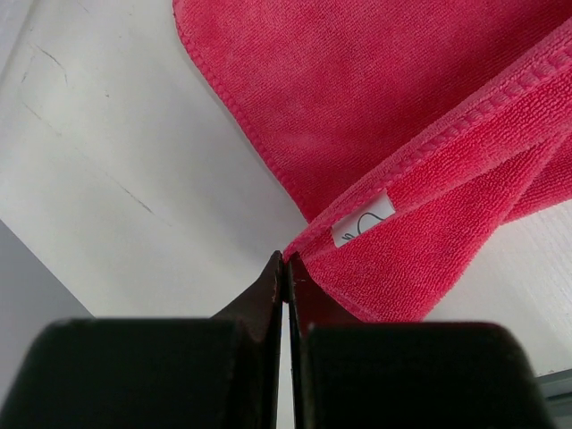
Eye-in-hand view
Would you need to add to the pink towel located at [425, 109]'s x-coordinate to reach the centre's x?
no
Would the test x < width / 2 evaluate to true for the pink towel located at [425, 109]?
no
